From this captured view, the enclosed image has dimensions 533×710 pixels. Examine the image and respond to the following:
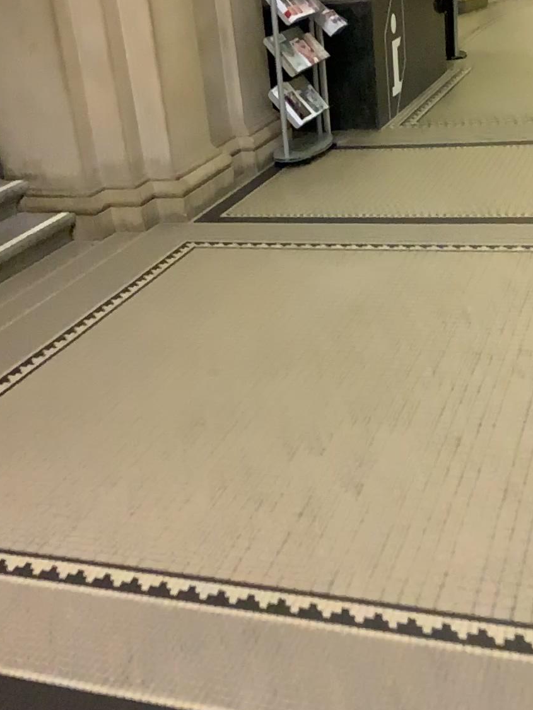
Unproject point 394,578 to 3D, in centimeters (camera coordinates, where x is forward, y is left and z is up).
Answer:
(248, -31, -54)

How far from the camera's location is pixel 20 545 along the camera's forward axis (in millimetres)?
2797

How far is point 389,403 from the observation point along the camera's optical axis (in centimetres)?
332

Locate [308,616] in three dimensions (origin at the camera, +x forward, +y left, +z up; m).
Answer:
(2.40, -0.10, -0.61)

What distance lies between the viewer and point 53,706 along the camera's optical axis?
2.21m

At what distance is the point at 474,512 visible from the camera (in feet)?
8.84

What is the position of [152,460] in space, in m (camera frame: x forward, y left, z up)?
(3.15, 0.35, -0.33)

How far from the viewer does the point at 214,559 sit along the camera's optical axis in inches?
104

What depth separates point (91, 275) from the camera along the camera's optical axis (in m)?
4.79

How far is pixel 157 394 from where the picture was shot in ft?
11.7

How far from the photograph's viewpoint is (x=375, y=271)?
449cm

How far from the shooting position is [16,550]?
2778mm
